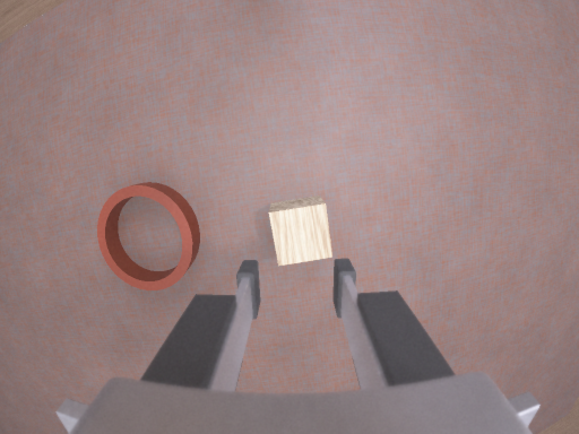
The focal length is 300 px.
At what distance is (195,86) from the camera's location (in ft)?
0.756

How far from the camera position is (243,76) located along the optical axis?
230 millimetres

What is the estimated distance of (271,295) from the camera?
0.891ft

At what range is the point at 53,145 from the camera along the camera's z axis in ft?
0.771

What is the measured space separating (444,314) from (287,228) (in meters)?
0.206

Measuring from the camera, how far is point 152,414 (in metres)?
0.029

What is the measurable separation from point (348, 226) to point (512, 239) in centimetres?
19.4

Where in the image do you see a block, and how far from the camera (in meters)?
(300,229), 0.216 meters

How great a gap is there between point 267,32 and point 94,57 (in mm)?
169

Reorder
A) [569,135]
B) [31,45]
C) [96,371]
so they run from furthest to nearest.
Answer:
[96,371] > [569,135] > [31,45]

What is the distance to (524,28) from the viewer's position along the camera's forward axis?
0.216 m

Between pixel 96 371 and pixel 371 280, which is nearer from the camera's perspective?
pixel 371 280

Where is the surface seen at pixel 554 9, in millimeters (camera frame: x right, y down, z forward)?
(335, -262, 206)

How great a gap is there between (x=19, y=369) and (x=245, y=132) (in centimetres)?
51.2

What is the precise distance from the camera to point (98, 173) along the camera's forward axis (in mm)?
243

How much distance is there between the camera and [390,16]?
219mm

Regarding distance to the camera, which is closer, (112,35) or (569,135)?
(112,35)

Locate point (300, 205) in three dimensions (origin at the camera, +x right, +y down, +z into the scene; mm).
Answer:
(8, -9, 223)
